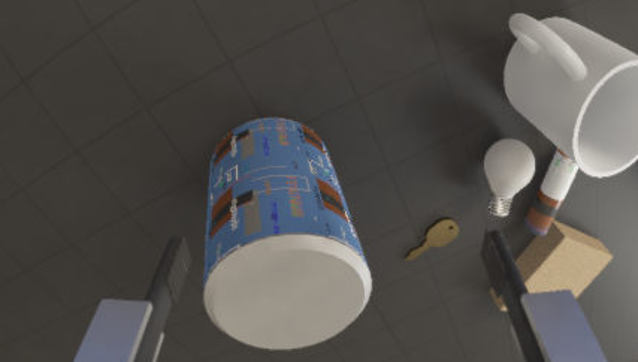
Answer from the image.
nearer item, the battery at x=550, y=193 vs the can at x=280, y=240 = the can
3D dist the mug at x=567, y=96 to the battery at x=550, y=193 = 12.4 centimetres
pixel x=120, y=126 camera distance = 24.5 centimetres
the bulb at x=507, y=172/the key at x=435, y=237 closer to camera = the bulb
the box at x=559, y=262 depth from viewpoint = 34.7 centimetres
